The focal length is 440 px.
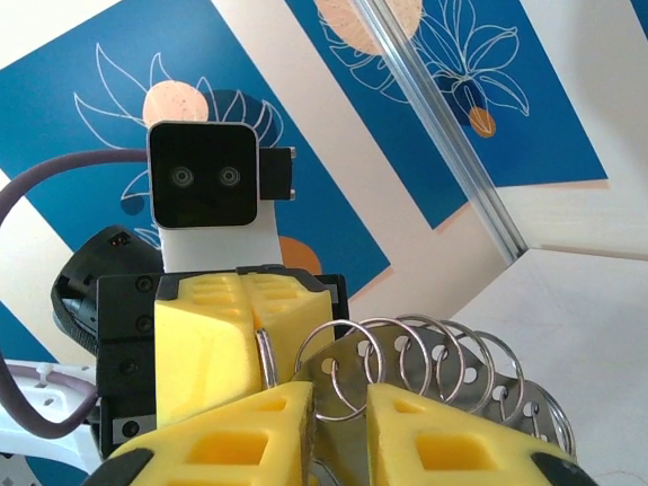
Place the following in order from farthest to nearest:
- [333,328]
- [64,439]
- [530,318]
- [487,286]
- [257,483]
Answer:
1. [487,286]
2. [530,318]
3. [64,439]
4. [333,328]
5. [257,483]

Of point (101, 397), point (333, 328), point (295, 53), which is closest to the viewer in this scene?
point (333, 328)

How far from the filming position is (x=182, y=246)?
0.606 feet

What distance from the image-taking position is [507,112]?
2.275 ft

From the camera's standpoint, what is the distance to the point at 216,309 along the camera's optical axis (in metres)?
0.112

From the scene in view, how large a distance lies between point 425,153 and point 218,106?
15.23 inches

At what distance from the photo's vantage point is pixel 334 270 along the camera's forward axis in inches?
31.71

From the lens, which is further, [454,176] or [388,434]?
[454,176]

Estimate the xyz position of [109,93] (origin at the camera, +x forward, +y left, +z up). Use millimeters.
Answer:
(692, 333, 233)

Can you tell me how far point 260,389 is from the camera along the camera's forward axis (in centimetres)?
9.7

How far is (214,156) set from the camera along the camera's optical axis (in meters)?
0.178

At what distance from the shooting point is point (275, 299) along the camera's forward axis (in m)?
0.124

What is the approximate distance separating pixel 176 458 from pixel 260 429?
0.013 meters

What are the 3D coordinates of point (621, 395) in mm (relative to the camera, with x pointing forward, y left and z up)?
(464, -320, -164)

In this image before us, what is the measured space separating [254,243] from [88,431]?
180 millimetres

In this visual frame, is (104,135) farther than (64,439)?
Yes

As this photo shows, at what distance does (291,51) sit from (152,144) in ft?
2.160

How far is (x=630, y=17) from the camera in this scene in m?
0.456

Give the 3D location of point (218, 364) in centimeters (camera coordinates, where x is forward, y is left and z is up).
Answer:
(10.2, 2.4, -2.8)

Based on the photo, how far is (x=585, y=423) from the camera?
46.2cm

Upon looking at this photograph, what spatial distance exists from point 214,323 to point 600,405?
0.515 m

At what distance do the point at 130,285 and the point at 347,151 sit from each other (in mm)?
669

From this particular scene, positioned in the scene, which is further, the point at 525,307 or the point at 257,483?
the point at 525,307
